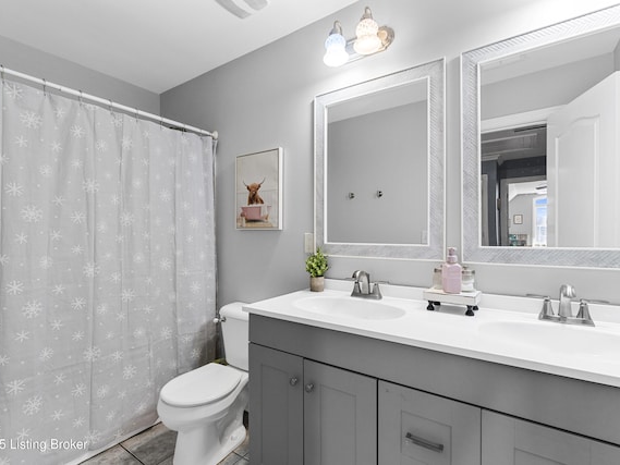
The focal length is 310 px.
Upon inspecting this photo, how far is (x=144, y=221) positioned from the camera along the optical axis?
1.86 meters

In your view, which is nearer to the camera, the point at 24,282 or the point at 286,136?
the point at 24,282

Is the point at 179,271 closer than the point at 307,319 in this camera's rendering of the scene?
No

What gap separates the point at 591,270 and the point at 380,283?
0.79m

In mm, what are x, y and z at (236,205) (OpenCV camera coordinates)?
(-496, -186, 2116)

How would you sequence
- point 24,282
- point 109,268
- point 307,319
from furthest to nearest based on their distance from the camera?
1. point 109,268
2. point 24,282
3. point 307,319

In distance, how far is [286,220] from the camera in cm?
187

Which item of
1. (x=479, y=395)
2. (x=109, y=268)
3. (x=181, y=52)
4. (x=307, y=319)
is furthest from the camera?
(x=181, y=52)

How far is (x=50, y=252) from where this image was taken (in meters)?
1.51

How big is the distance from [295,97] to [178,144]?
0.83 metres

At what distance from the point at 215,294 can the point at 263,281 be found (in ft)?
1.51

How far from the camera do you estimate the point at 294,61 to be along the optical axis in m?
1.82

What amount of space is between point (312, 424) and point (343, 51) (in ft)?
5.28

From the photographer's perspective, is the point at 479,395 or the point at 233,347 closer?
the point at 479,395

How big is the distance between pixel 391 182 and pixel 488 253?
0.54 meters

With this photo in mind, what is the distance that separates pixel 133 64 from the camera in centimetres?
218

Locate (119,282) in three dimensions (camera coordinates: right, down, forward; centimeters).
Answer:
(-106, 28, 175)

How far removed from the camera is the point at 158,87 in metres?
2.52

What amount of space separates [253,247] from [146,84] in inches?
63.8

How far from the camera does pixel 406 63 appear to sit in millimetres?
1448

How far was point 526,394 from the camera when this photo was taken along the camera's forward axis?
77cm

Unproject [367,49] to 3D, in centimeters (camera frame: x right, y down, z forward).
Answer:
(27, -85, 143)

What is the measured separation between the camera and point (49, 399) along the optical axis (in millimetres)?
1494
